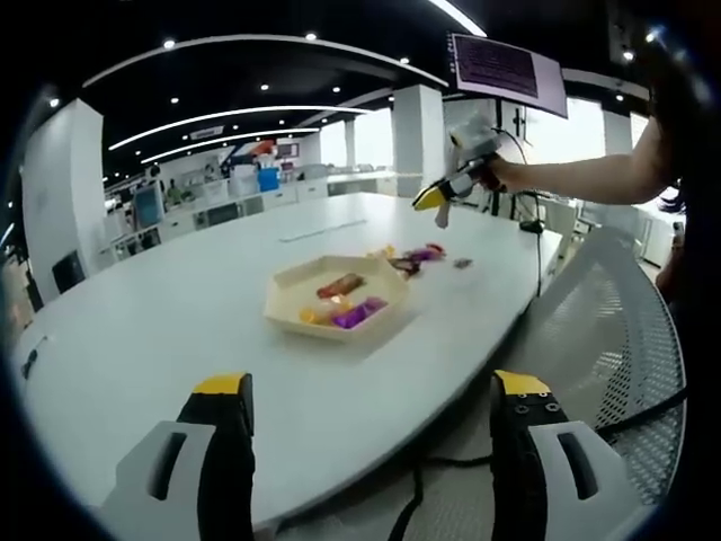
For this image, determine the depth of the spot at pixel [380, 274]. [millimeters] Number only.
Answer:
404
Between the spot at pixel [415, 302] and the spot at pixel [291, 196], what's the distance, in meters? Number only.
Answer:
2.427
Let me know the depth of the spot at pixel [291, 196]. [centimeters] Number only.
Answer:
240.8
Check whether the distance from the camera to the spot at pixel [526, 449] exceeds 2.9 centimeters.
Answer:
Yes.
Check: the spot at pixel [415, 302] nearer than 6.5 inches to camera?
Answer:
No.
